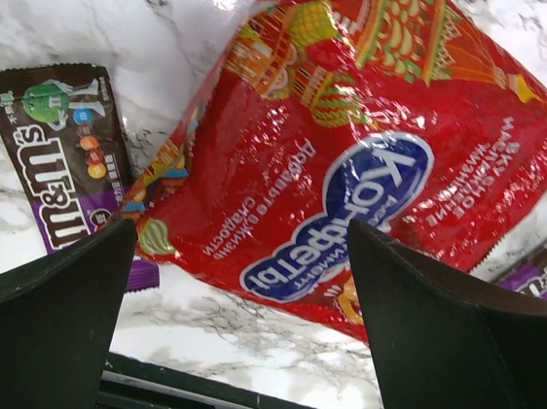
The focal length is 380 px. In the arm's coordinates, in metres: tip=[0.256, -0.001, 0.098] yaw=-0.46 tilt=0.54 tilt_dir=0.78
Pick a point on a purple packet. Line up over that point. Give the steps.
Purple packet: pixel (537, 277)
Where the gripper would land: (228, 194)
Gap right in the picture ≈ 0.240 m
Gap up in the picture ≈ -0.106 m
Picture right, in the arm's axes = (cos(yaw), sin(yaw)) = (cos(-0.46), sin(-0.46)) = (0.896, -0.444)
Picture up, in the arm's axes = (-sin(yaw), cos(yaw)) = (0.444, 0.896)
Move = gap right × picture right + gap up × picture up = 0.240 × (0.896, -0.444) + (-0.106) × (0.444, 0.896) = (0.168, -0.202) m
Target = tip + move = (0.256, -0.001) + (0.168, -0.202) = (0.424, -0.203) m
Length of the move = √(0.168² + (-0.202)²) = 0.263 m
Lined up before the move (within 0.02 m)? 0.263 ≥ 0.02, so no
